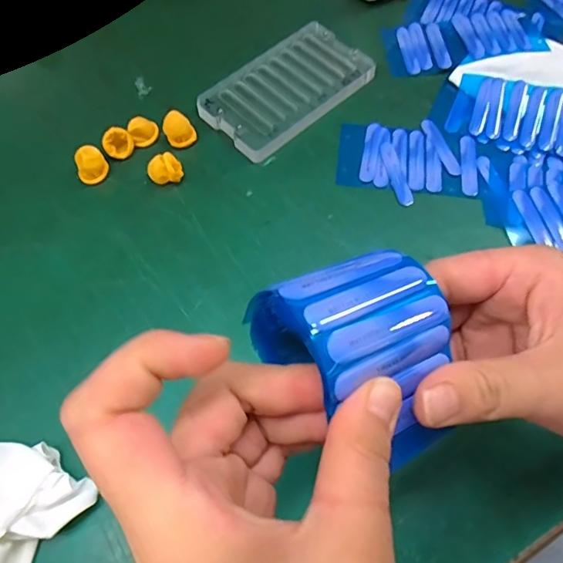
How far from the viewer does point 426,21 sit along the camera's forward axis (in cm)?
39.2

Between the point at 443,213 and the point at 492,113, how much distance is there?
0.093 m

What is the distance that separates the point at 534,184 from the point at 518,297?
173mm

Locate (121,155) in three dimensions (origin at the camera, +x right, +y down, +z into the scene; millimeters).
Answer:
(-111, -87, 333)

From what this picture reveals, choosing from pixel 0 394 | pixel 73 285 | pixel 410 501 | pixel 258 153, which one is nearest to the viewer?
pixel 410 501

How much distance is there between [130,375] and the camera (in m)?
0.120

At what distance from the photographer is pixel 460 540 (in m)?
0.231

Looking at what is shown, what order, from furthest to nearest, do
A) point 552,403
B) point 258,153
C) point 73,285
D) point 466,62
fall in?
point 466,62
point 258,153
point 73,285
point 552,403

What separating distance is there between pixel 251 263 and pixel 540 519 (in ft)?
0.669

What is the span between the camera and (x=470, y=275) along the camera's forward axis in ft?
0.588

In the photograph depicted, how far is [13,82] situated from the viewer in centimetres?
36.3

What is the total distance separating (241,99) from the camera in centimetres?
34.6

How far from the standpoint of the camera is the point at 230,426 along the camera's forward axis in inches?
5.89

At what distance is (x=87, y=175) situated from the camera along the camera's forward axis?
0.322 meters

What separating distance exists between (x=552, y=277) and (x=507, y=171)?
18.1 centimetres

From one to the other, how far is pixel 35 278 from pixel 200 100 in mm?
167

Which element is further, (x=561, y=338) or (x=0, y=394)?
(x=0, y=394)

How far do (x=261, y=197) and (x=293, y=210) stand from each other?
24 mm

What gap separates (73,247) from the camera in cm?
30.4

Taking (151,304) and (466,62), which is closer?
(151,304)

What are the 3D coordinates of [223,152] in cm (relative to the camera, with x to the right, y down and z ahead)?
(-4.1, -9.1, 33.9)

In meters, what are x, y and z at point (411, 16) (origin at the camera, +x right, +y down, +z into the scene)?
(0.108, -0.220, 0.400)

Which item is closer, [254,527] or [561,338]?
[254,527]
